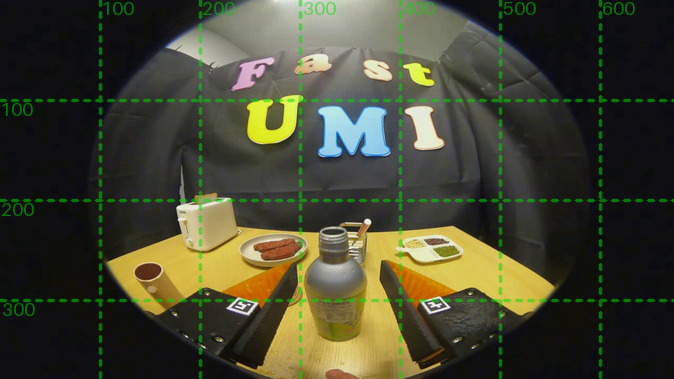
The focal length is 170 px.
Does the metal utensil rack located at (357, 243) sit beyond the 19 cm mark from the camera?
Yes.
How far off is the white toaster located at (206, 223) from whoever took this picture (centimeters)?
Its depth is about 39.7 cm.
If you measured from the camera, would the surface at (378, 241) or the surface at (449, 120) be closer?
That would be the surface at (378, 241).
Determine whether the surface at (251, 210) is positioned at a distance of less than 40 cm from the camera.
No.
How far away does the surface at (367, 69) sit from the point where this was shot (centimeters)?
Somewhere near 66.6 cm.
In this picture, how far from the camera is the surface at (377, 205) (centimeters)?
About 73.9 cm from the camera.
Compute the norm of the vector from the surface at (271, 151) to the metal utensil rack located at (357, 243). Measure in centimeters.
Somewhere around 63.3 cm.
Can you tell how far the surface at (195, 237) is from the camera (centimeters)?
Approximately 35.5 cm.
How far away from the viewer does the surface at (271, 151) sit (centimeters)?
Looks like 73.8 cm.
